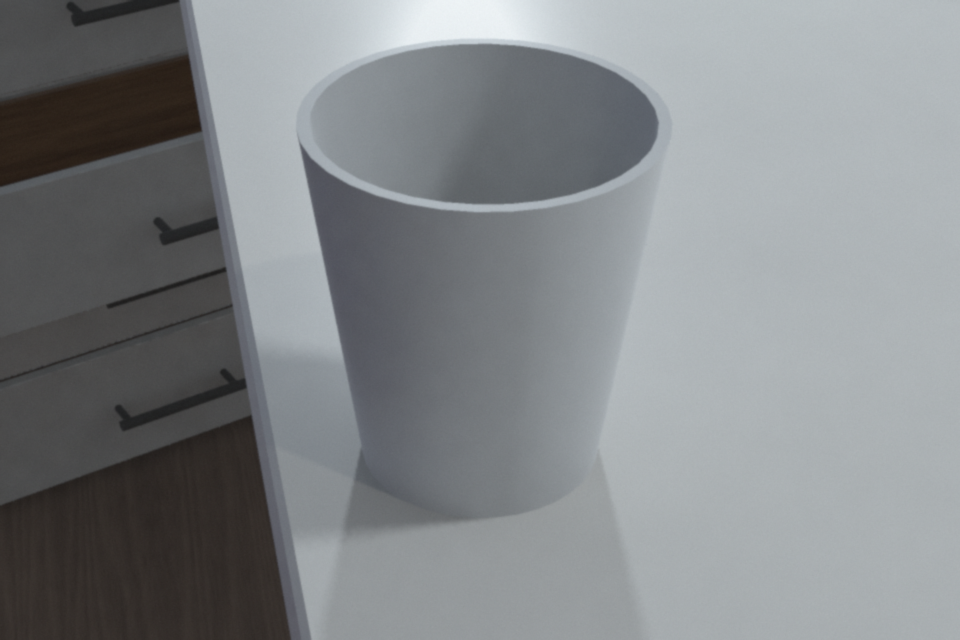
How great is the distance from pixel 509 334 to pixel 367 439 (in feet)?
0.196

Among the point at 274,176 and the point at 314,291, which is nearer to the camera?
the point at 314,291

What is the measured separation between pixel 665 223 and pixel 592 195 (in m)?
0.173

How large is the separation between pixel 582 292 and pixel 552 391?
2.8cm

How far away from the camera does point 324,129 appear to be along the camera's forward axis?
16.75 inches

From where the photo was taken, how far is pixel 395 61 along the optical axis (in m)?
0.441

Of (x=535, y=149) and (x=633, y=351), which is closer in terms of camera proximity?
(x=535, y=149)

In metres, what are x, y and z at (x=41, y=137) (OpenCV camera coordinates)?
(-0.402, -0.167, 1.705)

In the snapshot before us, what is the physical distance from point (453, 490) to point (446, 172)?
0.080 meters

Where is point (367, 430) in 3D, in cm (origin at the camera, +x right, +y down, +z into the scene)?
(-2.7, 2.6, 44.1)

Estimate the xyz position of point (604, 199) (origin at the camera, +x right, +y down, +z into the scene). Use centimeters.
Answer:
(2.6, -2.5, 38.7)

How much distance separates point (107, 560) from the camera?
176.0 centimetres

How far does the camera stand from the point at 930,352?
0.499m

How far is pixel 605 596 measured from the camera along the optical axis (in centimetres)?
41.7

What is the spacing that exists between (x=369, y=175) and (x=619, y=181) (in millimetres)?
79

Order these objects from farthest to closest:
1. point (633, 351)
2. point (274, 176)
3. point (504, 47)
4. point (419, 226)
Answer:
1. point (274, 176)
2. point (633, 351)
3. point (504, 47)
4. point (419, 226)

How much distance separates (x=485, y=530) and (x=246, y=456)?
148.3 cm

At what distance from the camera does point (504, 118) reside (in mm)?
453

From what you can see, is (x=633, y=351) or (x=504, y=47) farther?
(x=633, y=351)

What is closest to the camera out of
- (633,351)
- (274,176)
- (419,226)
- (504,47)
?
(419,226)

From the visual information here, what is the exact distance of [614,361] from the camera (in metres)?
0.433

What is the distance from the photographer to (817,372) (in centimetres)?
49.1

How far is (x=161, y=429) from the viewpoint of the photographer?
6.171ft
